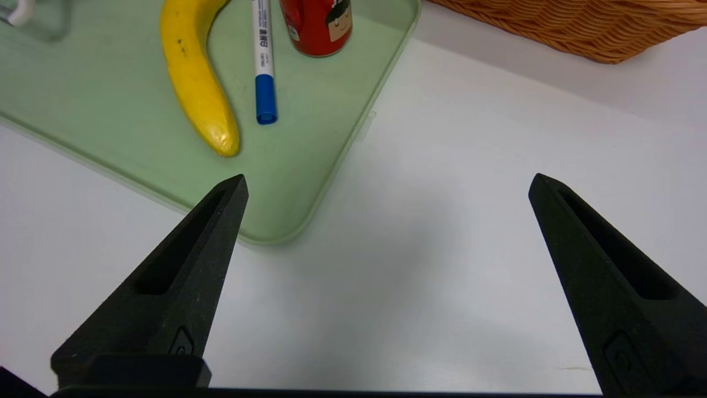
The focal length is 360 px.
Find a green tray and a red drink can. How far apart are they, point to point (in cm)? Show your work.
Green tray: pixel (86, 94), depth ≈ 30.5 cm
Red drink can: pixel (317, 18), depth ≈ 27.1 cm
Offset across the image ≈ 20.8 cm
Depth offset = 30.5 - 27.1 = 3.4 cm
Straight-line distance = sqrt(offset across the image^2 + depth offset^2) = sqrt(20.8^2 + 3.4^2) = 21.1 cm
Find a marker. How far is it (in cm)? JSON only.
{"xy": [266, 108], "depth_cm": 28.0}
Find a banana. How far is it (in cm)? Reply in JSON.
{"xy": [188, 17], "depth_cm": 28.6}
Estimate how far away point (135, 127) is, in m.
0.293
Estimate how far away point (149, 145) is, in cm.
28.7
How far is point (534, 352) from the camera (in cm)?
23.1
